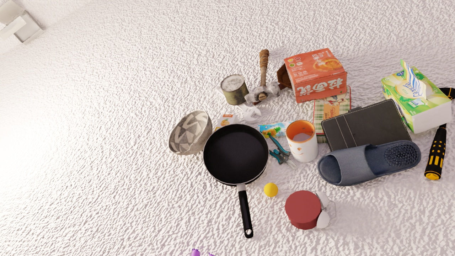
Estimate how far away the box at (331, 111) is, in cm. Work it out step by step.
Edge pixels: (350, 86), (315, 132)
True size across the view: about 17.8 cm
Apparent size = sqrt((350 - 315)^2 + (132 - 86)^2) = 58 px
Focal length: about 330 px
Distance from the camera = focal length * true size / apparent size = 330 * 17.8 / 58 = 101.3 cm
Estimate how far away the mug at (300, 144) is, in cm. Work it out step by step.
Edge pixels: (301, 119), (301, 162)
True size across the view: about 12.5 cm
Apparent size = 162 - 119 = 43 px
Distance from the camera = focal length * true size / apparent size = 330 * 12.5 / 43 = 95.9 cm
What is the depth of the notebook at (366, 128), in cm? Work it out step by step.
Edge pixels: (326, 141), (402, 119)
True size across the view: about 21.8 cm
Apparent size = sqrt((402 - 326)^2 + (141 - 119)^2) = 79 px
Distance from the camera = focal length * true size / apparent size = 330 * 21.8 / 79 = 91.1 cm
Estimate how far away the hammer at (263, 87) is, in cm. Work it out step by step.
Edge pixels: (262, 50), (262, 100)
True size across the view: about 19.0 cm
Apparent size = 100 - 50 = 50 px
Distance from the camera = focal length * true size / apparent size = 330 * 19.0 / 50 = 125.4 cm
